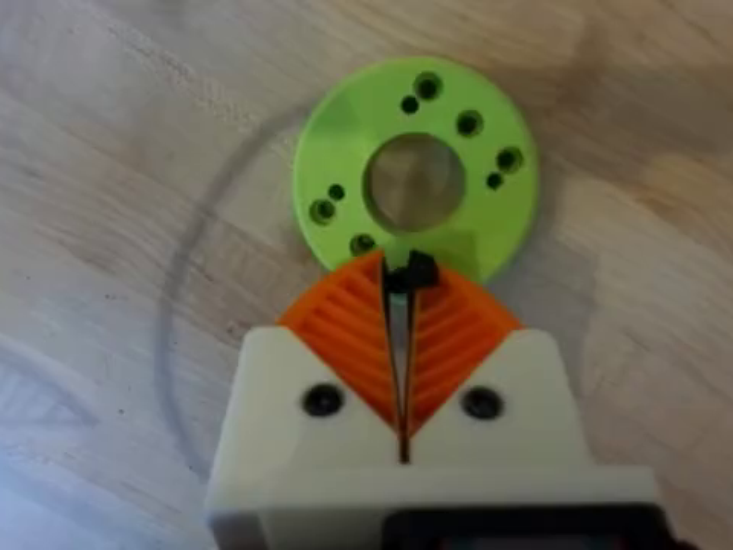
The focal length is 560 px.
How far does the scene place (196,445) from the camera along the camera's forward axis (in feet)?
0.81

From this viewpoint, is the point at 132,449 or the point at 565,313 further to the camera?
the point at 132,449

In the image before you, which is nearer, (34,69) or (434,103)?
(434,103)

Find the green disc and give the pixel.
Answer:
(416, 168)

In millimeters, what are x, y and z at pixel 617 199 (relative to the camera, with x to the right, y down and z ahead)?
(98, -30, 213)

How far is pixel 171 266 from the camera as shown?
228mm

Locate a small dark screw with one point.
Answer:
(416,274)

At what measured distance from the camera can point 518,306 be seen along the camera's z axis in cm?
22.5

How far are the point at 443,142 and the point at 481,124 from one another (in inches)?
0.57

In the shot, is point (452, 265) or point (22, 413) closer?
point (452, 265)

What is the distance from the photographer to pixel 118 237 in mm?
227

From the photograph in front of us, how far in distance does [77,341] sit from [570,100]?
220 millimetres

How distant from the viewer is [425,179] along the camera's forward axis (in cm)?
21.2

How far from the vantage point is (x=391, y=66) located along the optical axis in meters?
0.19

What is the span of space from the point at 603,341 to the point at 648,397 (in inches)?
1.27

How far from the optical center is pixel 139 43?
21.1 cm

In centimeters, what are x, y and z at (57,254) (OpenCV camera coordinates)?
(-12.4, -0.8, 23.0)

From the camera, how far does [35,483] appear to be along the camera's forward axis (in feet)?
0.83

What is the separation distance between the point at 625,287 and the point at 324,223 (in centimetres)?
12.3
